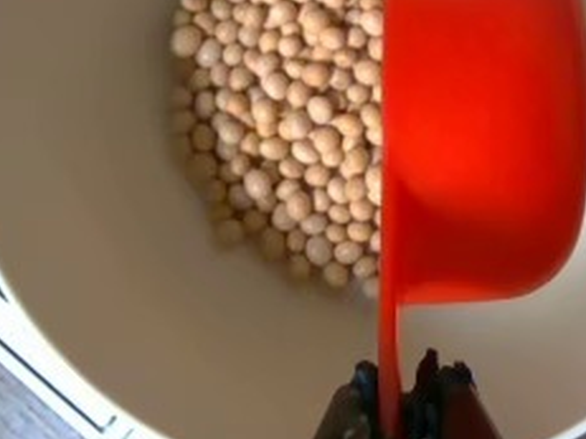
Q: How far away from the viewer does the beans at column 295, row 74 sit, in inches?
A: It's about 8.4 in away.
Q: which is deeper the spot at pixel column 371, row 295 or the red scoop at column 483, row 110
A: The more distant is the spot at pixel column 371, row 295.
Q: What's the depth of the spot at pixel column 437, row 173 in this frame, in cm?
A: Somewhere near 9.1 cm.
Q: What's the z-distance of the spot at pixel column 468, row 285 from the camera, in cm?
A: The depth is 9.6 cm.
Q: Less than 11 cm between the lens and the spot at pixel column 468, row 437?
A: Yes
